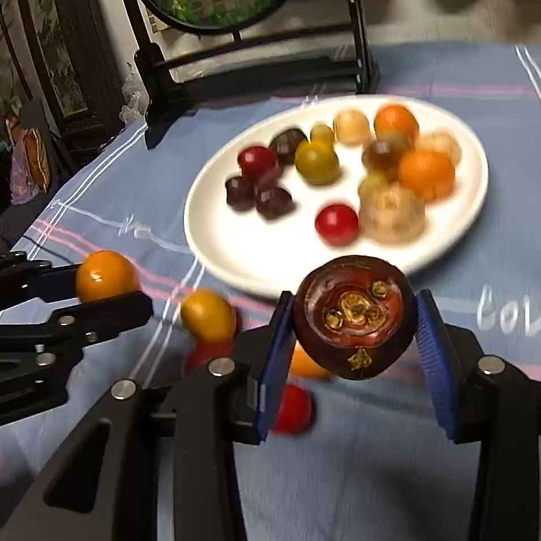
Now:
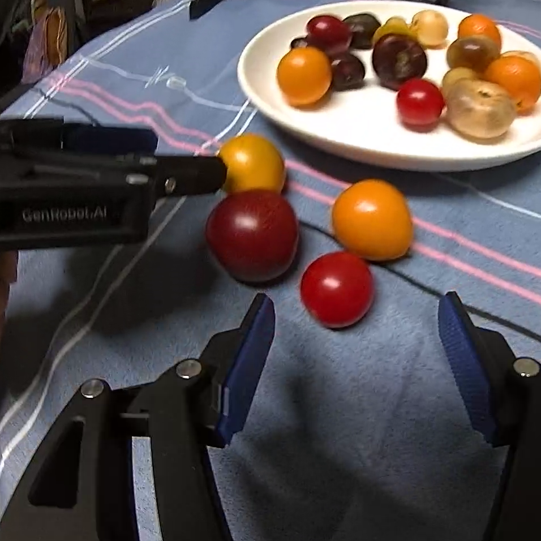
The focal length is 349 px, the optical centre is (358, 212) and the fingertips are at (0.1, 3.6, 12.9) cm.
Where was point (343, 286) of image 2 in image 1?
[291, 411]
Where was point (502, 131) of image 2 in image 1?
[414, 232]
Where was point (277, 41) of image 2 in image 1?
[215, 181]
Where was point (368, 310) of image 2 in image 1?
[309, 424]
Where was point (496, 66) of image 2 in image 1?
[406, 162]
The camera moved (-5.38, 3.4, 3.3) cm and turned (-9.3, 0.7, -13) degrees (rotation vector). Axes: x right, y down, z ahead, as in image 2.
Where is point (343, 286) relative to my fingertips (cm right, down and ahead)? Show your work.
Same point in image 1: (291, 411)
Lens distortion: too large to triangulate
Depth ≈ 13.3 cm
Right of the camera = (x - centre x) · depth / focal length = (343 - 358) · 13.3 / 349 = -0.6 cm
Down from the camera = (y - centre y) · depth / focal length = (286 - 212) · 13.3 / 349 = 2.8 cm
Offset = (right, down, depth) - fingertips = (-0.6, 2.8, 13.3) - (0.1, 3.6, 12.9) = (-0.7, -0.8, 0.4) cm
Would closing now pinch that exact spot? maybe
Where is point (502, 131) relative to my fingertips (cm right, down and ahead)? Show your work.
Same point in image 1: (414, 232)
Lens distortion: too large to triangulate
Depth ≈ 19.9 cm
Right of the camera ≈ 9.0 cm
Down from the camera ≈ -5.0 cm
Offset = (right, down, depth) - fingertips = (9.0, -5.0, 19.9) - (0.1, 3.6, 12.9) = (8.9, -8.6, 7.0) cm
Would closing now pinch that exact spot? no
